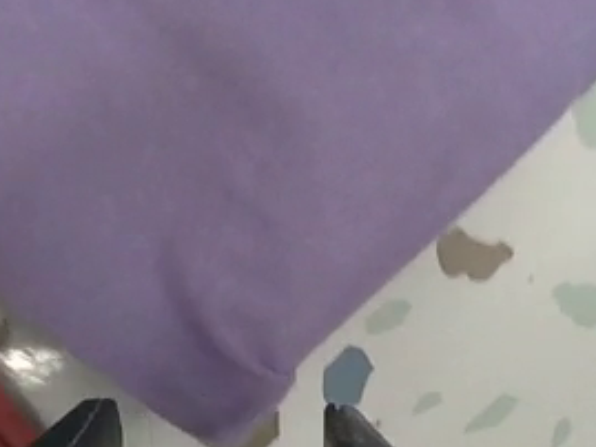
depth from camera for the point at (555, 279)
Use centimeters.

Somewhere near 21.1 cm.

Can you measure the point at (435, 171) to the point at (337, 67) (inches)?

About 1.3 in apart.

